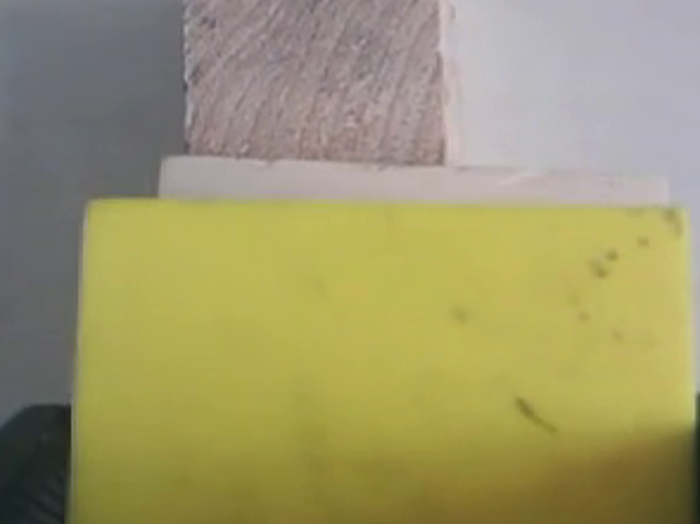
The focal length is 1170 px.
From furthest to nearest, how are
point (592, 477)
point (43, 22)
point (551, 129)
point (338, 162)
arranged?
point (43, 22) → point (551, 129) → point (338, 162) → point (592, 477)

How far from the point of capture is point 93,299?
11.8 centimetres

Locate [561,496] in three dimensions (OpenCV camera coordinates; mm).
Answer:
(20, 22, 113)

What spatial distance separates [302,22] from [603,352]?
12.3 centimetres

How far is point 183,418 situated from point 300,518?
0.049ft

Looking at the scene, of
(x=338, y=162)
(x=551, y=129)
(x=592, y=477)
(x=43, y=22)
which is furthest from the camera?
(x=43, y=22)

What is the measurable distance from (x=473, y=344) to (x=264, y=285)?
0.070ft

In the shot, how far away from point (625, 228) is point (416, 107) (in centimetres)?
10.5

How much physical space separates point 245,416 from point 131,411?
1.1cm

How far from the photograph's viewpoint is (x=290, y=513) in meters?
0.115

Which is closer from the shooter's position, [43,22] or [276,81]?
[276,81]

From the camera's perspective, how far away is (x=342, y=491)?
0.115 m

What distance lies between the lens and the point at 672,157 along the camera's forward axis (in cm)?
25.5

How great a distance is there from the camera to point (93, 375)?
0.117m

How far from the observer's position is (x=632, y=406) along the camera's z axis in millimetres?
113

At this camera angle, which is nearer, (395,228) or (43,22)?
(395,228)

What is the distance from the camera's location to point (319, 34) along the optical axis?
8.61 inches

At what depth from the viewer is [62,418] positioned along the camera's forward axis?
4.50 inches

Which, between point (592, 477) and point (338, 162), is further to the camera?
point (338, 162)

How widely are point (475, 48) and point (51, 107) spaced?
10.3cm

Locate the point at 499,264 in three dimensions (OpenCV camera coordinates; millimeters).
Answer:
(15, 0, 116)

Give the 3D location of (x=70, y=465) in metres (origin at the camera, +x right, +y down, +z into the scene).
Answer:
(-0.026, 0.019, 0.111)

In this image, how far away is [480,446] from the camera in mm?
115
